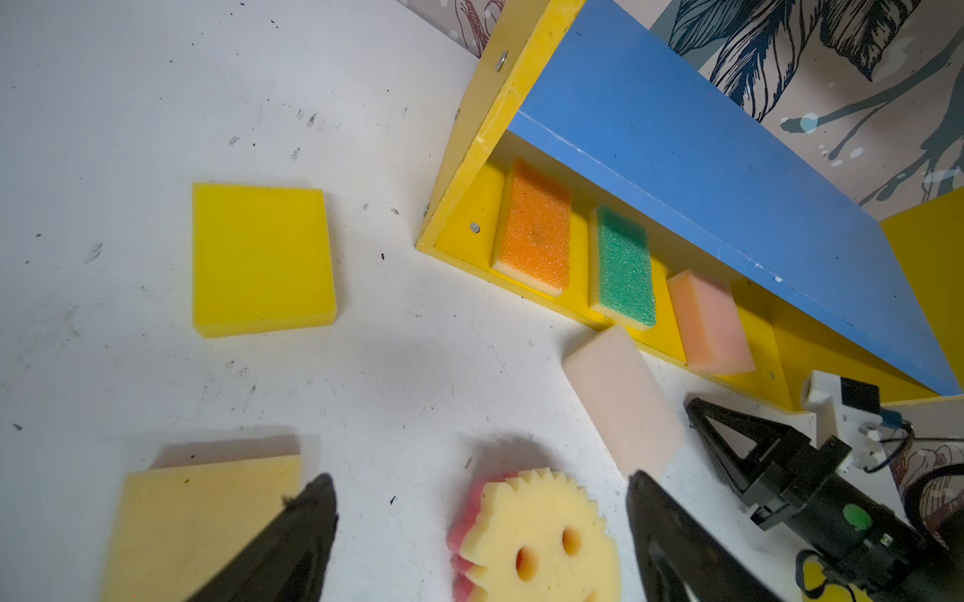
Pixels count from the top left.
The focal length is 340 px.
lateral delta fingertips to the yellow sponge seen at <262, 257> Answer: left by 12.7 centimeters
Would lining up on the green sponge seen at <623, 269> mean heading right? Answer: yes
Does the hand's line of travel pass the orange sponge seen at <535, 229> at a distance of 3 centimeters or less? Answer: no
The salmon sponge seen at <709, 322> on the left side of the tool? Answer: no
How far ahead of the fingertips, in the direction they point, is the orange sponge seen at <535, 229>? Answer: 23.6 centimeters
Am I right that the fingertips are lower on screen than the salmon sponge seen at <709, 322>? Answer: yes
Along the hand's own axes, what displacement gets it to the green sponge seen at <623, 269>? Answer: right by 15.0 centimeters; down by 4.6 centimeters; forward by 25.4 centimeters
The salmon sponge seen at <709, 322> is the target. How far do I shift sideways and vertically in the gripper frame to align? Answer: right by 24.9 centimeters; down by 10.0 centimeters
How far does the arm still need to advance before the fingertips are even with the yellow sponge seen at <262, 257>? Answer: 13.0 centimeters
